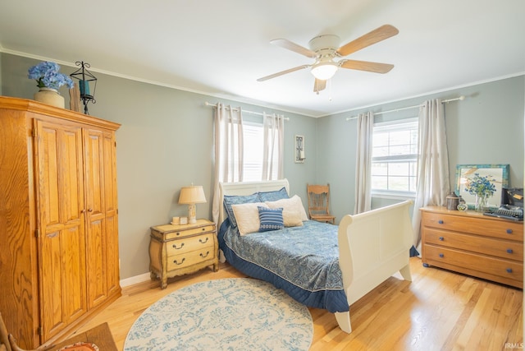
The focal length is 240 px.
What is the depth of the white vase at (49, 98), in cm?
198.3
